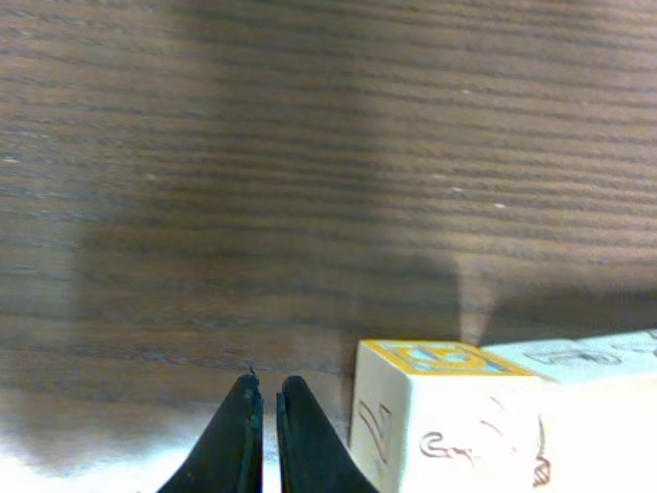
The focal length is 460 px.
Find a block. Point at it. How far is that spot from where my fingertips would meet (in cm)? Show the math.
Where the fingertips would meet: at (264, 401), depth ≈ 9.5 cm
Block: at (445, 409), depth ≈ 9.0 cm
Ahead = object depth − fingertip depth = 9.0 − 9.5 = -0.5 cm
Right of the fingertips ≈ 3.5 cm
Down from the fingertips ≈ 0.0 cm
Total distance = √(ahead² + right² + down²) = √((-0.5)² + 3.5² + 0.0²) = 3.5 cm
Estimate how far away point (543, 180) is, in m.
0.127
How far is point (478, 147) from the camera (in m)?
0.123
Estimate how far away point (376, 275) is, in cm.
11.9
